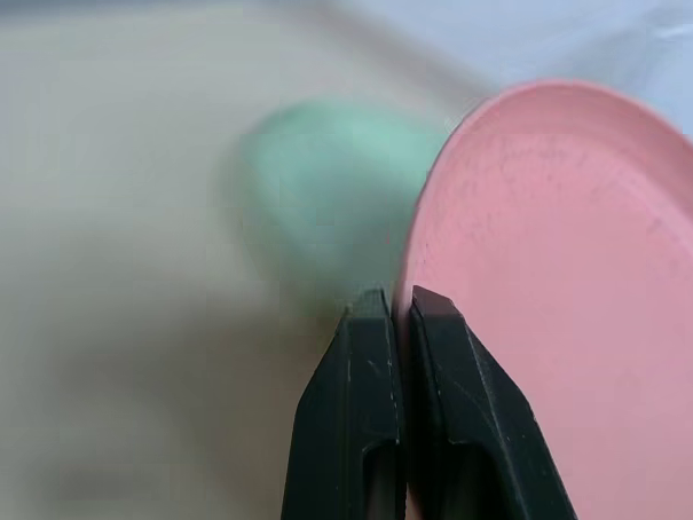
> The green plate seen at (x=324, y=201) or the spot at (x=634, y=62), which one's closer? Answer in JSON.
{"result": "green plate seen at (x=324, y=201)"}
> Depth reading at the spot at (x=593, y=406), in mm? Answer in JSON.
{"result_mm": 136}
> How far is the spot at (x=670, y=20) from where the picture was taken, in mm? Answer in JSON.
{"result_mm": 522}
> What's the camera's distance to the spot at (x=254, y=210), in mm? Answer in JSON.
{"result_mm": 221}
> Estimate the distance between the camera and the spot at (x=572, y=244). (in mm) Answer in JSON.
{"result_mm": 157}
